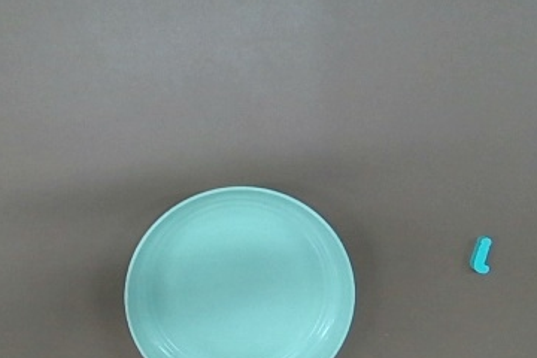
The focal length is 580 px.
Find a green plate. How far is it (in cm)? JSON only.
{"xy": [239, 285], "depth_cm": 51.5}
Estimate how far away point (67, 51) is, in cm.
48.7
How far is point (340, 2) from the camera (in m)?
0.479
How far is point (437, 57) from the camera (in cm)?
48.6
